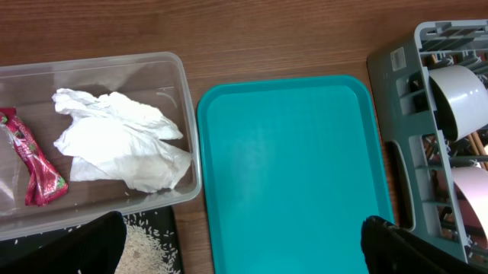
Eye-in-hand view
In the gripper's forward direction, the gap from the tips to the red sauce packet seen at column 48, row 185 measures 0.20 meters.
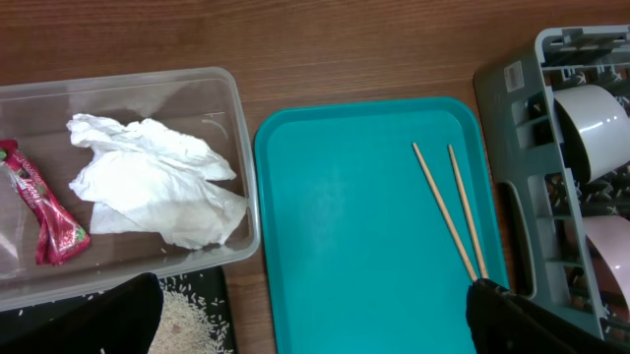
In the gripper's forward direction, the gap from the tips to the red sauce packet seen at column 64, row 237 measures 0.20 meters.
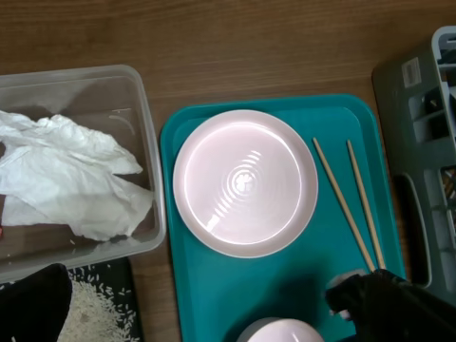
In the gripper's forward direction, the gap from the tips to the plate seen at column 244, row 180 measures 0.29 meters.
